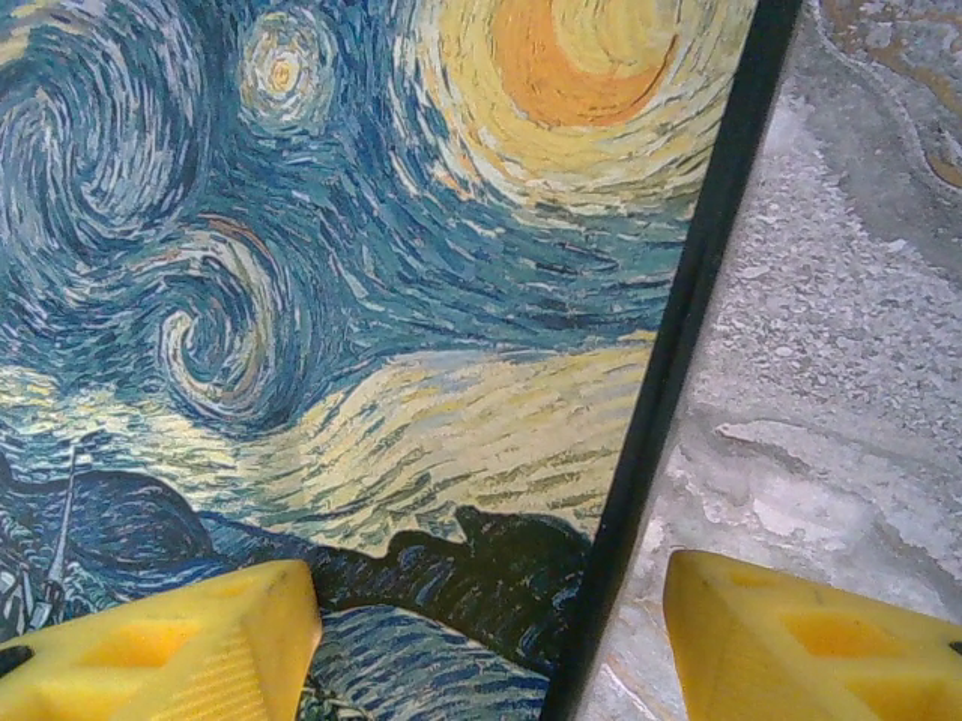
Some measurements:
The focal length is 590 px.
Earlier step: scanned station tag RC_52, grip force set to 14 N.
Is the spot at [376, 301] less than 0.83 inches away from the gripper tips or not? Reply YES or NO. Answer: NO.
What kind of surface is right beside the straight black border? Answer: A mottled grey stone-like surface
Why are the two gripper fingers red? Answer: They aren't red, both fingers are yellow.
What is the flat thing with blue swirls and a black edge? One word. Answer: Painting
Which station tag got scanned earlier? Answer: The scanned station tag was RC_52.
